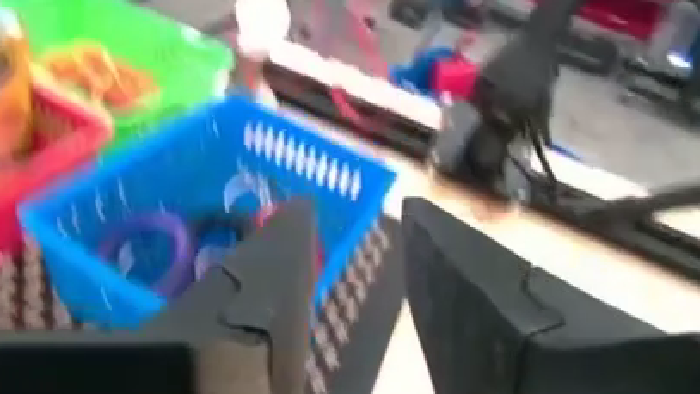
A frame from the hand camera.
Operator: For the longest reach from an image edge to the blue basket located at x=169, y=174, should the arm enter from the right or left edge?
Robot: Right
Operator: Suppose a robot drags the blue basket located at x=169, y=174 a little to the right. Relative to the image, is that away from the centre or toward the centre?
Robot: Toward the centre
